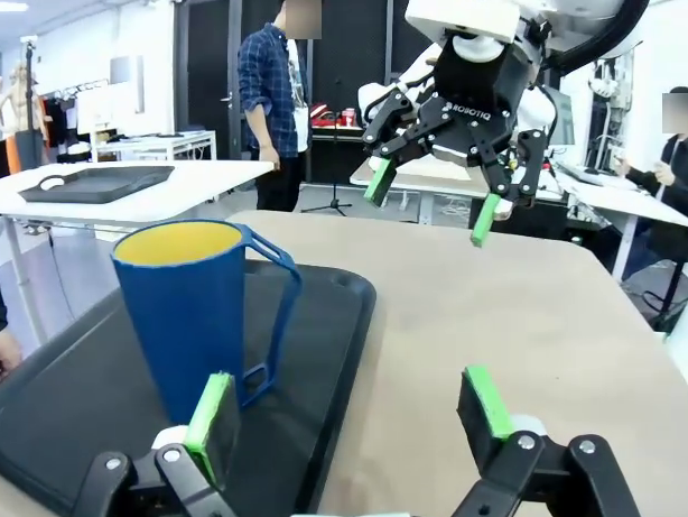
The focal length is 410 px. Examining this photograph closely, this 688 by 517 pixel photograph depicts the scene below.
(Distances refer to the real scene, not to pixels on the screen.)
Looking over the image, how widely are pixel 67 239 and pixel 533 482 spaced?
3851mm

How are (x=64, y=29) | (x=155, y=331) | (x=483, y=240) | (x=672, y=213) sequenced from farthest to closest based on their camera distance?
(x=64, y=29) > (x=672, y=213) > (x=483, y=240) > (x=155, y=331)

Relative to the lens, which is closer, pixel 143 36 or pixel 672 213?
pixel 672 213

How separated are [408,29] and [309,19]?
2.590 meters

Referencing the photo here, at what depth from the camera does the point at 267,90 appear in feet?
5.677

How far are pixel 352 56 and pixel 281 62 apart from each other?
8.946ft

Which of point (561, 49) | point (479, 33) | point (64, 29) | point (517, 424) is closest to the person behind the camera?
point (517, 424)

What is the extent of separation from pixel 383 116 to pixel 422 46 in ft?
14.039

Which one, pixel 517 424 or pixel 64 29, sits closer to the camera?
pixel 517 424

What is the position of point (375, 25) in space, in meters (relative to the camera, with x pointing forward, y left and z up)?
(3.908, -0.341, 2.536)

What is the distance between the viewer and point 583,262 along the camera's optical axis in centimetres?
52.3

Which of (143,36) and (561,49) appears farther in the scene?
(143,36)

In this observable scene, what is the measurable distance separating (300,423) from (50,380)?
20.8cm

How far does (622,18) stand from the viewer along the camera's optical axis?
0.232m

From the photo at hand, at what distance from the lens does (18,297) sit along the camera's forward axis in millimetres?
1964

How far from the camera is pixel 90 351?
29.8 centimetres

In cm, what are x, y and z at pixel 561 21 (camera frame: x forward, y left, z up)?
(28.2, -19.4, 21.3)

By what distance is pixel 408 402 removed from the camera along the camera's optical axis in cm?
27.2

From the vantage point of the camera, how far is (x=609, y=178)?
1.957m

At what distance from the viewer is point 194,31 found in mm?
4366

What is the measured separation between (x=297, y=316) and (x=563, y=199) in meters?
1.470

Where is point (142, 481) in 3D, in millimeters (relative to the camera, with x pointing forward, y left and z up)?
(79, 49, -54)

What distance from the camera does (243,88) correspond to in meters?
1.682
